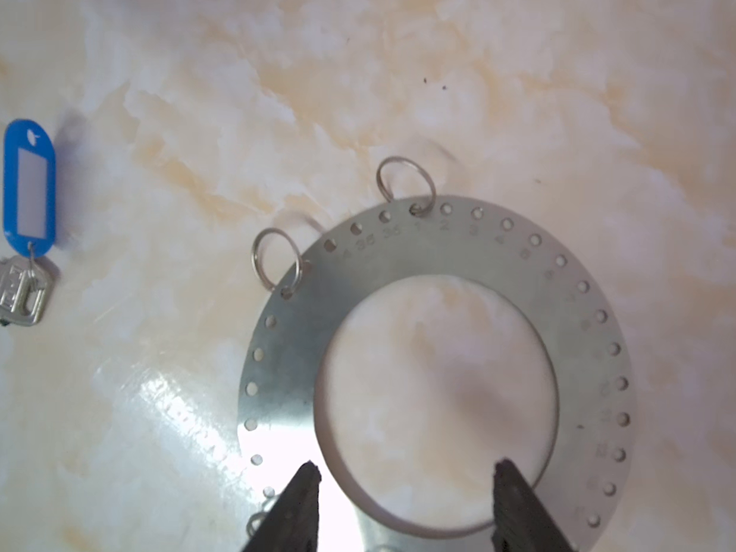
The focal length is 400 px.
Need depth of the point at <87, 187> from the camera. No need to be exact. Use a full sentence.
The camera is separated from the point at <87, 187> by 17 cm.
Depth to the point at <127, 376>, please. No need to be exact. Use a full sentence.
From the lens, the point at <127, 376> is about 17 cm away.
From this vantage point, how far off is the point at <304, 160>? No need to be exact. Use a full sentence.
The point at <304, 160> is at a depth of 16 cm.
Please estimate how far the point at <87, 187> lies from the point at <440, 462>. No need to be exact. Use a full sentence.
The Euclidean distance from the point at <87, 187> to the point at <440, 462> measures 17 cm.
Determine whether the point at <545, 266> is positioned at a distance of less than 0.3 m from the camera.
yes
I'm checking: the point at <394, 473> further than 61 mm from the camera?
yes
